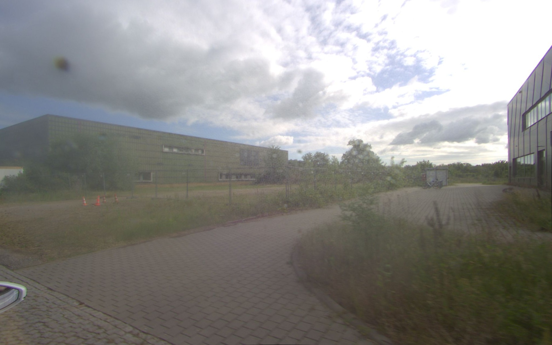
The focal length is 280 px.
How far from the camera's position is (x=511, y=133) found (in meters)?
34.7

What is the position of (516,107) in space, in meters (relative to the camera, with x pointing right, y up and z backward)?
(26.74, 7.57, -31.42)

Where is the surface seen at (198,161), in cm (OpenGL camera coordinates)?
(-1717, 341, -6218)

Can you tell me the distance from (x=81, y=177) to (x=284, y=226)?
3040cm

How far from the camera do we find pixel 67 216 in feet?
37.9

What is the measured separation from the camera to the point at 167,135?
55505 mm

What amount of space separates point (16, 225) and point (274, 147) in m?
51.4

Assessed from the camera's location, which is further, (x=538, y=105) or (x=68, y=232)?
(x=538, y=105)

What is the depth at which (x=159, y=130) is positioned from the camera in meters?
53.9

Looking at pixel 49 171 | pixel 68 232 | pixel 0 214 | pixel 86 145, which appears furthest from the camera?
pixel 86 145

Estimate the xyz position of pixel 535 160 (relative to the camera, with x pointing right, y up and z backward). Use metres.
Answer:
(23.30, 1.49, -25.42)

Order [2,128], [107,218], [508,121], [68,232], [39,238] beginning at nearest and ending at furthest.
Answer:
[39,238] → [68,232] → [107,218] → [508,121] → [2,128]

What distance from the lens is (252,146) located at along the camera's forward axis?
78899mm

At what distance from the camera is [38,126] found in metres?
41.6

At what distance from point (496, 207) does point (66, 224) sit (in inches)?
639

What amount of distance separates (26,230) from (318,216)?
9579 millimetres

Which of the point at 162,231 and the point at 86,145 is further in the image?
the point at 86,145

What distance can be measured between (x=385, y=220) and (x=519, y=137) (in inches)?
1423

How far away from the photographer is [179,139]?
190ft

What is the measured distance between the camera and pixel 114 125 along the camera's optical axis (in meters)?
46.8

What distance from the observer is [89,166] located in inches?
1152

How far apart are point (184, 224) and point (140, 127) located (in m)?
48.5

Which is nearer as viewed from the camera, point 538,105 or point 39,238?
point 39,238
